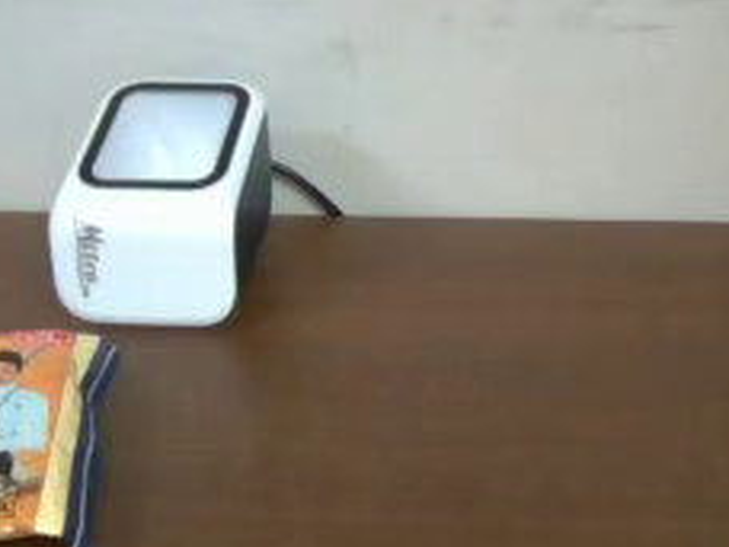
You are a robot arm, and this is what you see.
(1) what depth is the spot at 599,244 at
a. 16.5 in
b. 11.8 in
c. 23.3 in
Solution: c
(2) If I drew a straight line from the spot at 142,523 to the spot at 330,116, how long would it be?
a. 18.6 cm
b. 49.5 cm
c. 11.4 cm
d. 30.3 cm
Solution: d
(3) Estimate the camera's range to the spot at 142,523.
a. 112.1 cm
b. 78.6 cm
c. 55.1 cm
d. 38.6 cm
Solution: d
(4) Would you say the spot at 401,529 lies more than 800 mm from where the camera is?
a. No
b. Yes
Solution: a
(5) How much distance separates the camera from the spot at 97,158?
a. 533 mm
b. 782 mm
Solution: a
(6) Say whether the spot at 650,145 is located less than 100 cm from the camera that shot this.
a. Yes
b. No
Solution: a
